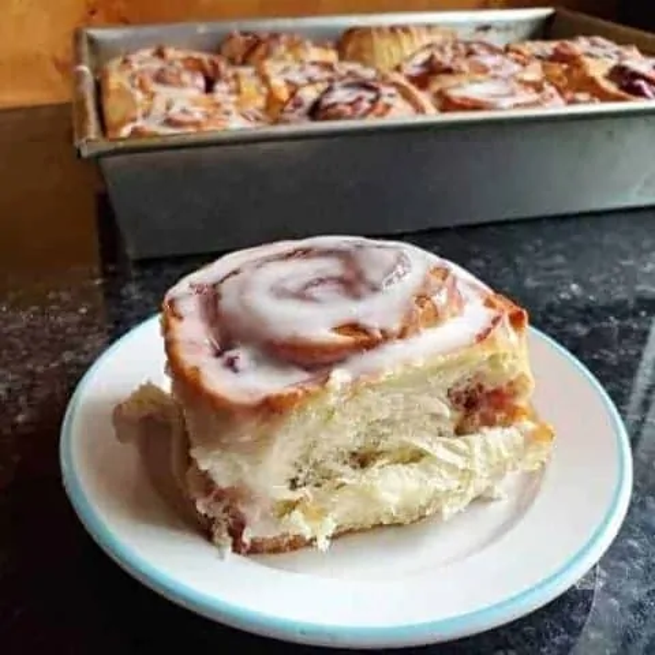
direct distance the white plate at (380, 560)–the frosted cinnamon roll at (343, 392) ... 4.8 centimetres
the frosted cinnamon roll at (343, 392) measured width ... 8.1 centimetres
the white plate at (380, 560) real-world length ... 14.4 centimetres
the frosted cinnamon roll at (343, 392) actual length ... 11.4 centimetres
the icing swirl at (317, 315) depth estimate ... 46.1 centimetres
